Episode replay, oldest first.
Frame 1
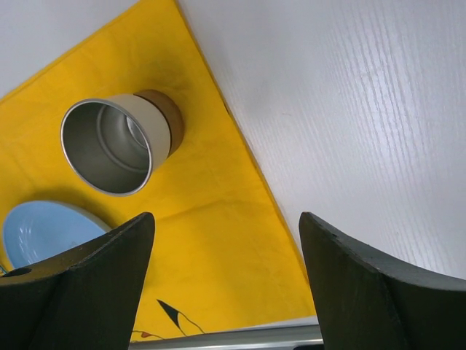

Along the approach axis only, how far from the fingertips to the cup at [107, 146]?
roughly 4.4 in

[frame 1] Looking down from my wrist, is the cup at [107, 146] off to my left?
yes

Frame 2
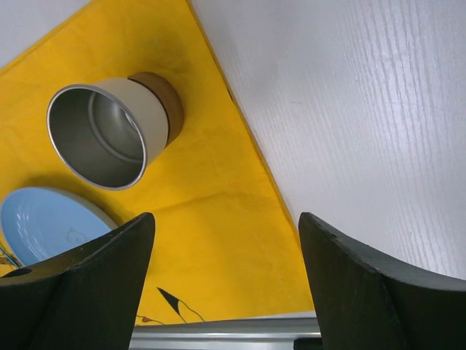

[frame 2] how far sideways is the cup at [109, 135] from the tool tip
4.1 in to the left

